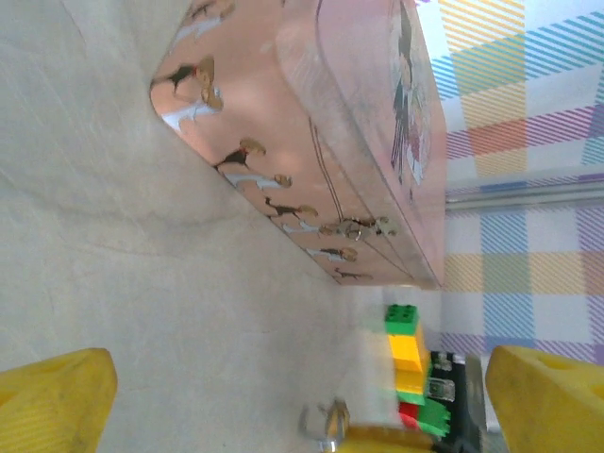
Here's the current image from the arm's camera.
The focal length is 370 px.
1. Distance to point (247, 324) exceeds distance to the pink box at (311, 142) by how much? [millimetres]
54 millimetres.
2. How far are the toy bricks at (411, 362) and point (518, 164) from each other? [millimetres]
490 millimetres.
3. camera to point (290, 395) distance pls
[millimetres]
253 millimetres.
